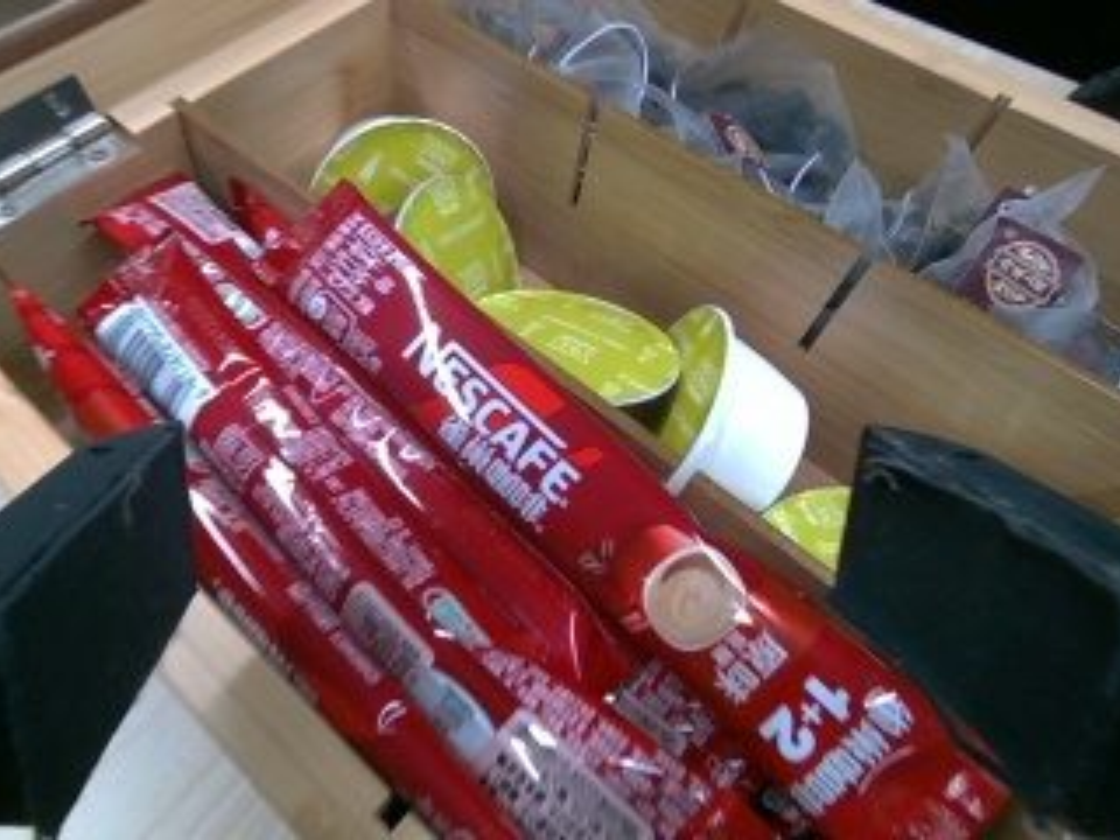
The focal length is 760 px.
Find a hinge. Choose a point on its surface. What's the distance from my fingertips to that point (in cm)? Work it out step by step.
Where the fingertips would meet: pixel (513, 470), depth ≈ 11.4 cm
Hinge: pixel (47, 141), depth ≈ 17.1 cm
Ahead = object depth - fingertip depth = 17.1 - 11.4 = 5.7 cm
Right of the fingertips ≈ -10.0 cm
Down from the fingertips ≈ -7.1 cm
Distance = √(ahead² + right² + down²) = √(5.7² + (-10.0)² + (-7.1)²) = 13.5 cm
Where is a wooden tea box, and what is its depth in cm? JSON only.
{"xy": [229, 85], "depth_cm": 18.4}
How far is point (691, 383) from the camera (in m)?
0.172
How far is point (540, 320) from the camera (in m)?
0.187
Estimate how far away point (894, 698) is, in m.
0.111
